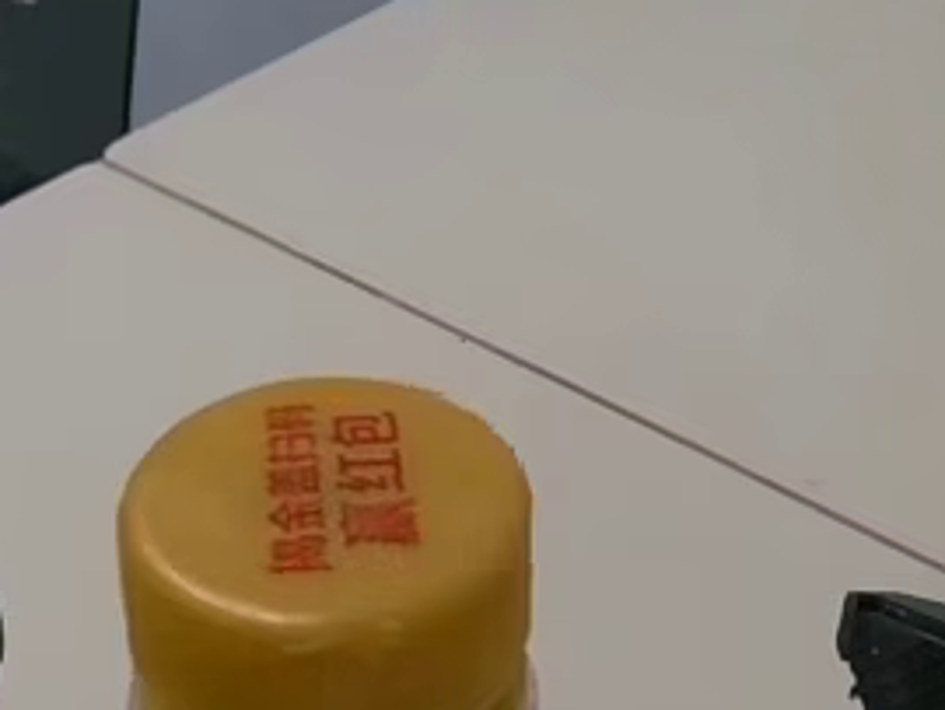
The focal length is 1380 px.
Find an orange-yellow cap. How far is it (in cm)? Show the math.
Pixel: (323, 533)
Opposite edges: (127, 613), (526, 613)
Apparent size = 526 - 127 = 399 px
True size ≈ 2.6 cm
Distance from the camera = focal length × true size / apparent size = 1380 × 2.6 / 399 = 9.0 cm
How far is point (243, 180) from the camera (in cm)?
58.1
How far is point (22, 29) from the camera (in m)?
0.897
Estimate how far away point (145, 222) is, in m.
0.574
